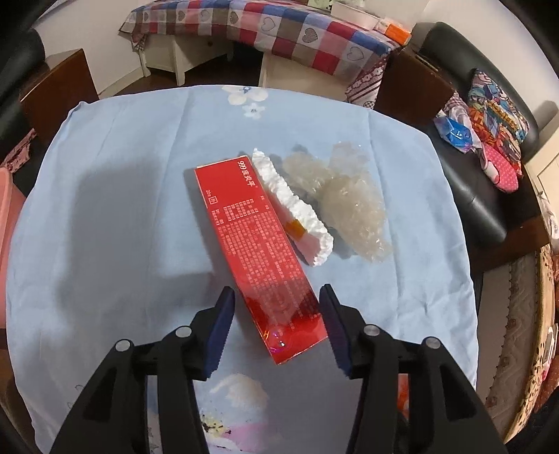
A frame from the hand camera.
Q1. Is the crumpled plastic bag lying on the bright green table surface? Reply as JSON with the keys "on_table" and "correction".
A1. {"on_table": true, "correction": "The table surface is pale blue-grey, not bright green."}

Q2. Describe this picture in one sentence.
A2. Black gripper fingers reach over a table with a long red patterned object, a ridged white item and a crumpled translucent bag on it, with dark seating and a plaid cloth in the background.

Q3. Let me check the distance from the long red cardboard box near <258, 251> to the surface at <429, 212>.
A3. 0.201 m

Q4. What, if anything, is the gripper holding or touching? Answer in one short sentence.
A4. It doesn't appear to be holding anything; its open black fingers are on either side of the near end of a long red object.

Q5. For this image, is the camera closer to the surface at <293, 319> or not, when compared with the surface at <364, 118>? Write 1 for yes and 0 for no.
A5. 1

Q6. Which is nearer to the camera, would you say: the long red cardboard box near <258, 251> or the surface at <114, 107>?
A6. the long red cardboard box near <258, 251>

